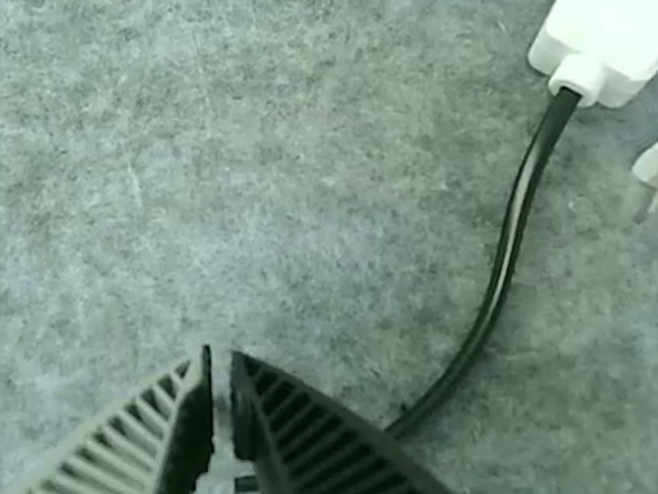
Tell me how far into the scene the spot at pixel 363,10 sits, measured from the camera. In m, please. 0.190
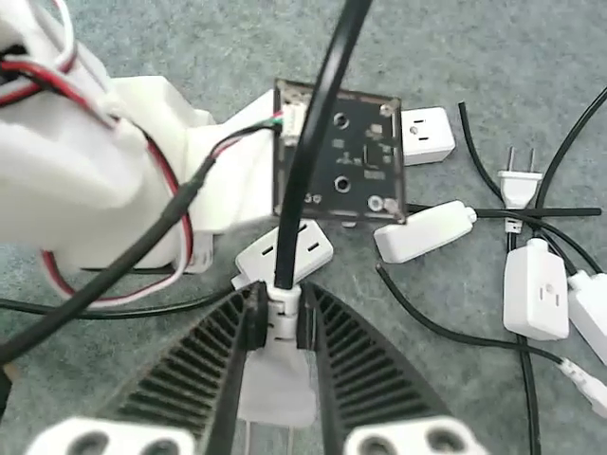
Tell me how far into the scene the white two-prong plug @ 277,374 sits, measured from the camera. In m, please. 0.128
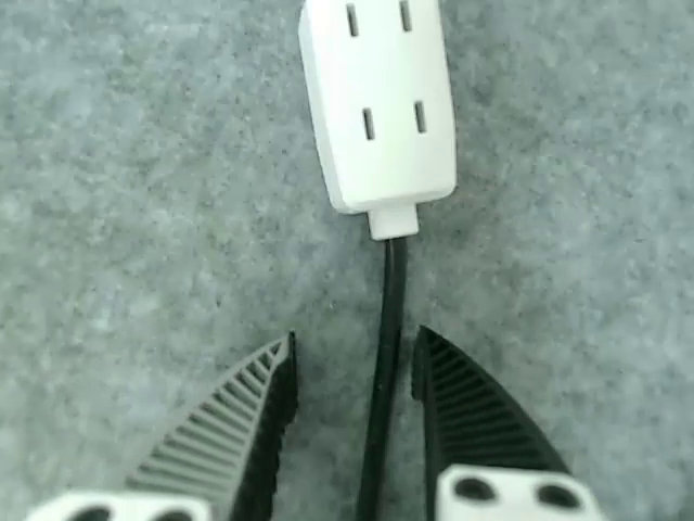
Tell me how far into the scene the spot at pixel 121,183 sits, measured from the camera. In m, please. 0.108
